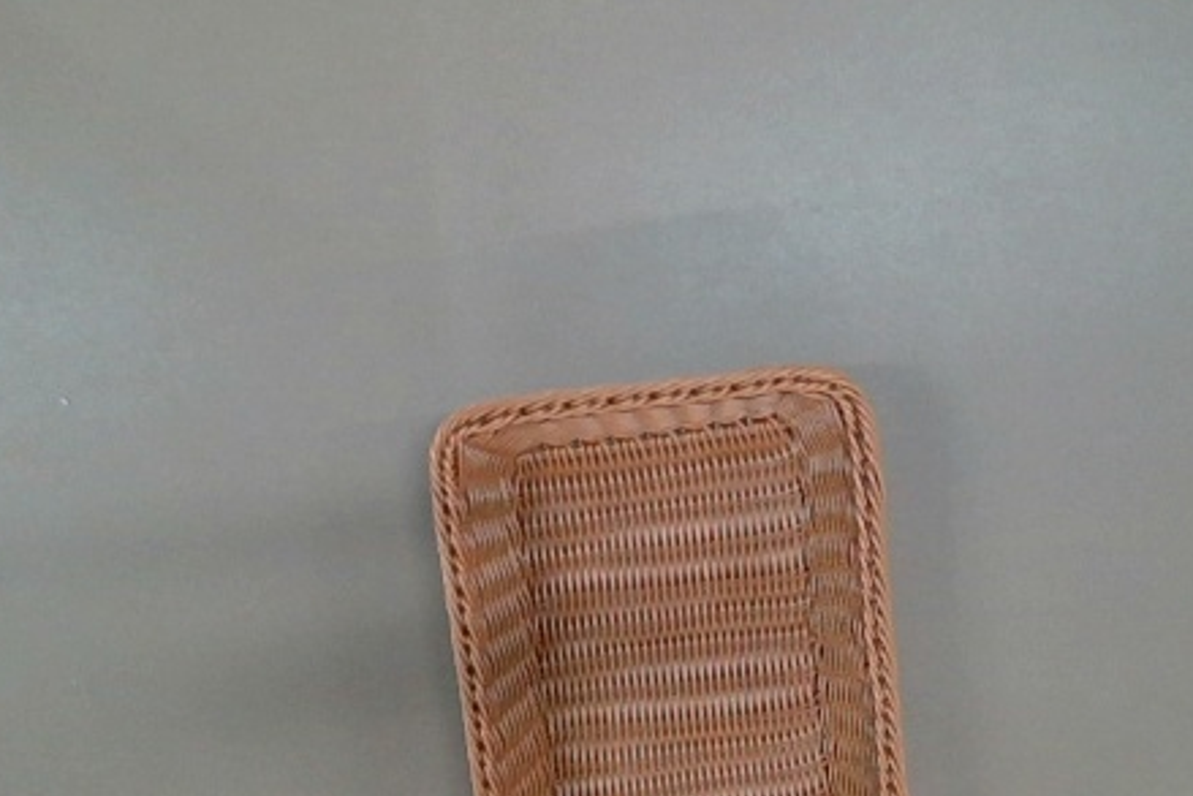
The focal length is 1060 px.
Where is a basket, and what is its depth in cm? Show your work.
Pixel: (667, 550)
Edges: (463, 697), (893, 650)
Size in pixels = sqrt((893 - 463)^2 + (697 - 650)^2) = 433 px
Real size ≈ 24.3 cm
Distance = focal length * real size / size in pixels = 1060 * 24.3 / 433 = 59.5 cm
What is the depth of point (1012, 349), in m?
0.618
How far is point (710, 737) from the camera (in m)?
0.652
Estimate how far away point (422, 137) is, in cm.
61.3
